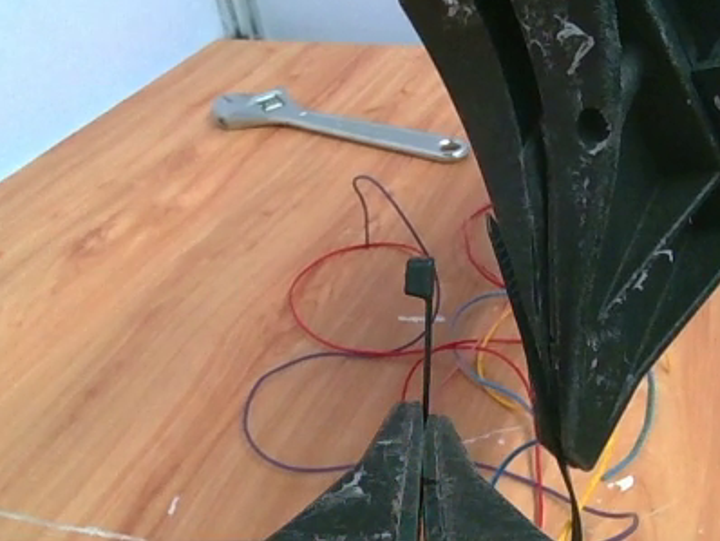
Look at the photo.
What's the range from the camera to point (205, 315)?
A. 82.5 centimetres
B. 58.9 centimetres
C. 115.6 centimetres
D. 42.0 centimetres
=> D.
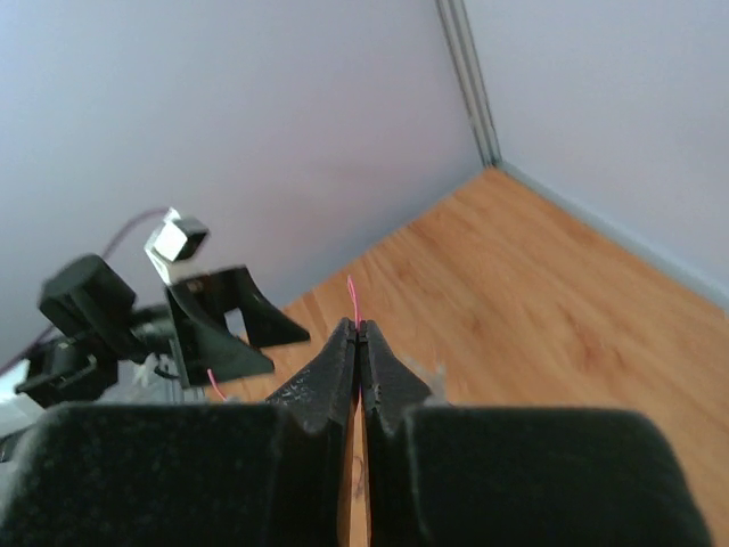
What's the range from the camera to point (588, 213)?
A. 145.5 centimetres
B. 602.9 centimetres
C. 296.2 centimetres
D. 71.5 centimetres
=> D.
